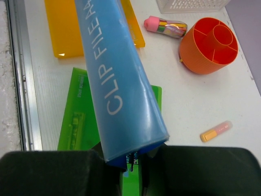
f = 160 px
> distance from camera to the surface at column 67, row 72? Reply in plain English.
Around 40.4 cm.
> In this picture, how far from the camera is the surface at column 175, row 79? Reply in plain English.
Estimated at 48.3 cm.
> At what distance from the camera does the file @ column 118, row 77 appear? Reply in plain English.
8.0 cm.
